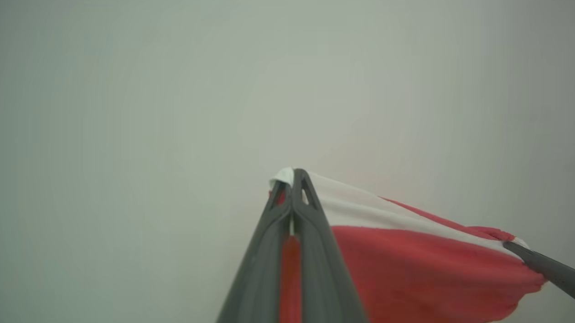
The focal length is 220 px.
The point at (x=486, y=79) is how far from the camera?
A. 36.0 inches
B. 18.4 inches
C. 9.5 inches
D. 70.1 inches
B
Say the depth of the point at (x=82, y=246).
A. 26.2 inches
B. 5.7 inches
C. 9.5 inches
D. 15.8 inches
C
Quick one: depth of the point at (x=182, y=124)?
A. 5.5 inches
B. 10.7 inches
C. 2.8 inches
B
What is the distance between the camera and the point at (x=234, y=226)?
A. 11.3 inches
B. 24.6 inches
A
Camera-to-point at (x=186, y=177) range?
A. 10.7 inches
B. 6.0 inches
A
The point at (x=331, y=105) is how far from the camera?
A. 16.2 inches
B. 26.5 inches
A
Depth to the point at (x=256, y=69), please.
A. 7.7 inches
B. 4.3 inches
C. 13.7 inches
C
